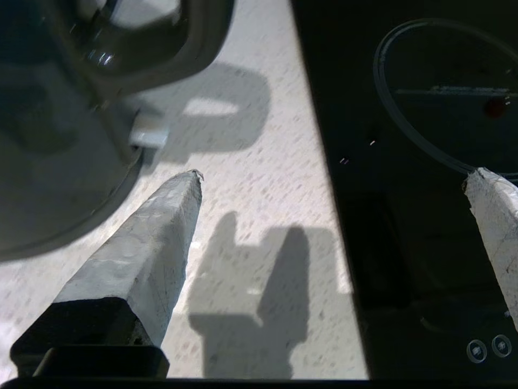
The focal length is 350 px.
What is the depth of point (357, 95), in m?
0.29
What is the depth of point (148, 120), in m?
0.19
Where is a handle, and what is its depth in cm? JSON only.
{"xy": [134, 58], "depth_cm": 14.1}
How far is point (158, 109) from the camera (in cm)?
24.9
